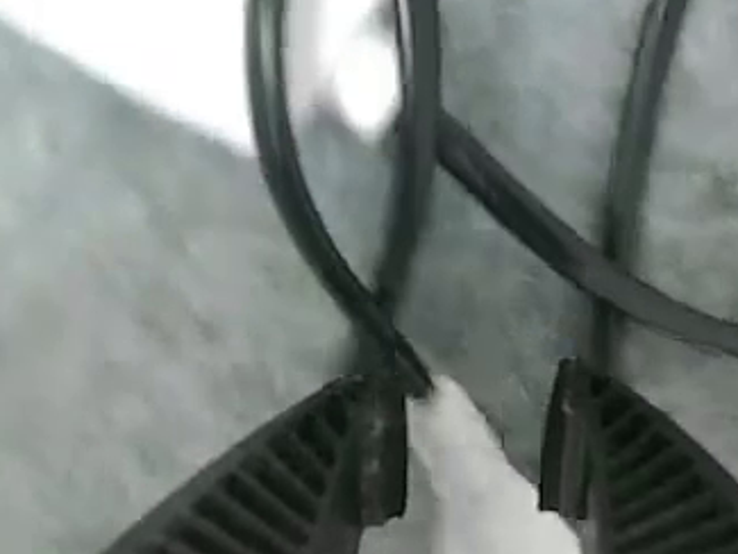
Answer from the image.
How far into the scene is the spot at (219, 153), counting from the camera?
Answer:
It's 130 mm away.
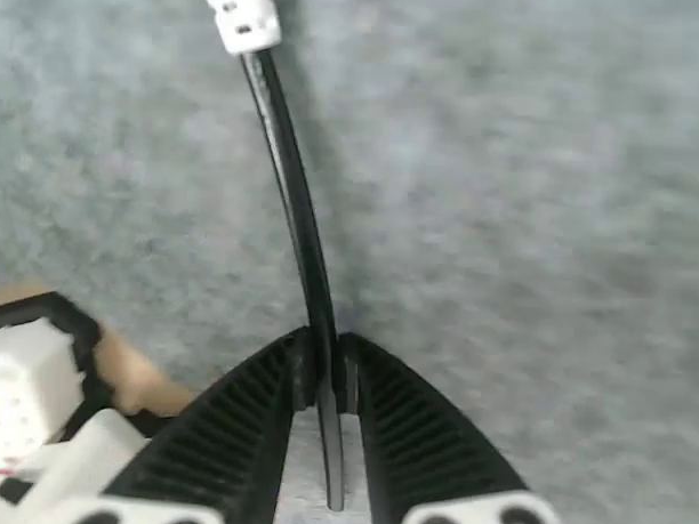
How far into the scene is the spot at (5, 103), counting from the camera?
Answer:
It's 111 mm away.
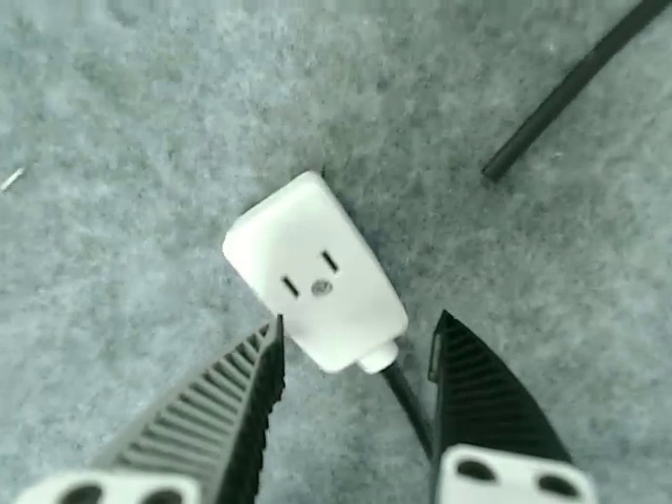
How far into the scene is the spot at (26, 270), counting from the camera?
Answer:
It's 135 mm away.
